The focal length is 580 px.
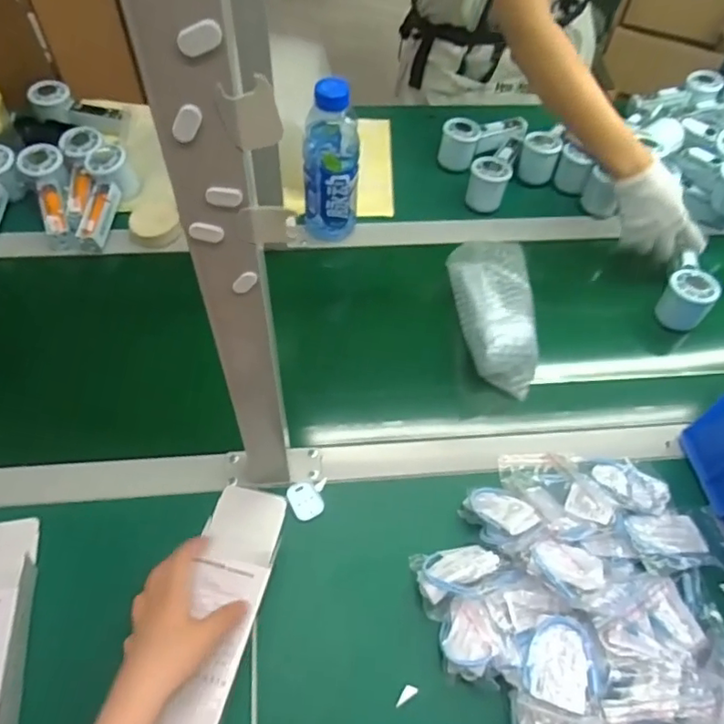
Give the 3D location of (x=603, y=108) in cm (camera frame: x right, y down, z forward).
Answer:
(30.0, -31.5, 71.6)

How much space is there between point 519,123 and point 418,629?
2.506 feet

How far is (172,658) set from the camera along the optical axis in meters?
0.394

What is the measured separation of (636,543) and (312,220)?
0.547 meters

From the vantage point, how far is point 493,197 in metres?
0.826

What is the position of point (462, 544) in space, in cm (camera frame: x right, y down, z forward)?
(10.1, 18.3, 57.6)

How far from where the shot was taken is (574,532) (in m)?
0.547

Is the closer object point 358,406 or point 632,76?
point 358,406

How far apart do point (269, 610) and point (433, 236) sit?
0.539 metres

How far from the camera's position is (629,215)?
2.429 ft

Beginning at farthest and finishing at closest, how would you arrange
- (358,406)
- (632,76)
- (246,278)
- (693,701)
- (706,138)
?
(632,76) → (358,406) → (706,138) → (693,701) → (246,278)

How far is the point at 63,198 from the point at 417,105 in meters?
0.626

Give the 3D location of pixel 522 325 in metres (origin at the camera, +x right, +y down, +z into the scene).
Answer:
(0.183, -0.042, 0.659)

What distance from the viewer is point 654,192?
711mm

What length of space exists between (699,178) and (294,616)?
78.4cm

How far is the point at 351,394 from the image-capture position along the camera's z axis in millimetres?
1016

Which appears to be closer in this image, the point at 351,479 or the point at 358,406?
the point at 351,479

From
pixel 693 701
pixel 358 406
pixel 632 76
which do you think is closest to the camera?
pixel 693 701

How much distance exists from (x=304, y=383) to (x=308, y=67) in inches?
19.53

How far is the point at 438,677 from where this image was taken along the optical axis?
20.18 inches

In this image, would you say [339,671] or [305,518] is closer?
[339,671]

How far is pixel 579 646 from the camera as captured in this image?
490mm

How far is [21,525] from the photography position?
0.569 m
